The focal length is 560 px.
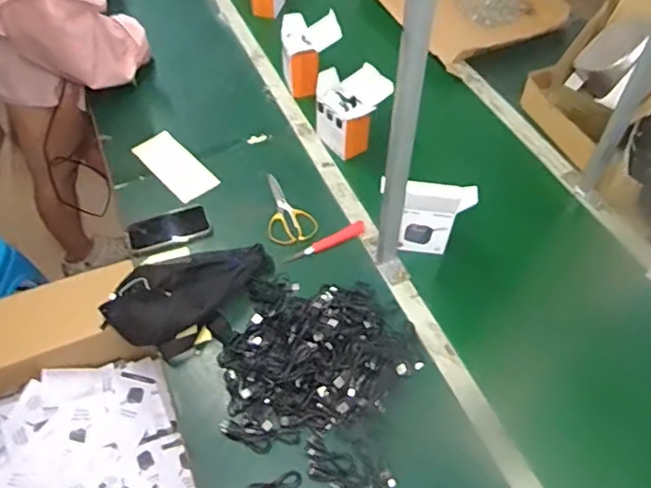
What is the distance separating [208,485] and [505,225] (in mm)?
819

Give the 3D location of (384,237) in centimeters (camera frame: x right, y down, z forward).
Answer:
(10.2, -1.2, 96.4)

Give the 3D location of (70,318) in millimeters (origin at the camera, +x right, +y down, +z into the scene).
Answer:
(-488, 144, 1074)

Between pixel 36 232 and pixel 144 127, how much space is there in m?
0.866

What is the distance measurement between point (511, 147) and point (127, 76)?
2.899 ft

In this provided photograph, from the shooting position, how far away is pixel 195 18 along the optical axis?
5.121 feet

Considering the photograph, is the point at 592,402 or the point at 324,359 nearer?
the point at 324,359

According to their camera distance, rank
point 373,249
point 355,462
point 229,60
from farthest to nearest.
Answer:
point 229,60
point 373,249
point 355,462

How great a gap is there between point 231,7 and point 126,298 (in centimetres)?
99.1

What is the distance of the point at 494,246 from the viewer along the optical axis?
124.9cm

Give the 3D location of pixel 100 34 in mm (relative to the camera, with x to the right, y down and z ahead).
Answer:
(-478, -445, 1192)

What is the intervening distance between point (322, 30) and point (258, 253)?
572 millimetres

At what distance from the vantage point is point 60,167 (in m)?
1.484

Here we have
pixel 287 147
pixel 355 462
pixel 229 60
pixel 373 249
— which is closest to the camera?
pixel 355 462

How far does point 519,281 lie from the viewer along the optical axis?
119.7cm

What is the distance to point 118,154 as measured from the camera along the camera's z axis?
1283 millimetres

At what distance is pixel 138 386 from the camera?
1.028m

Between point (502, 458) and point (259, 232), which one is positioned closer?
point (502, 458)

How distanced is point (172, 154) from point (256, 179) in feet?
0.612

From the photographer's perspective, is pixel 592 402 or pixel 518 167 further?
pixel 518 167

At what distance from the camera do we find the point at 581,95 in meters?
1.165

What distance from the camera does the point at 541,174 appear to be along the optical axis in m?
1.190

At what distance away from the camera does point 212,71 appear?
1415 millimetres
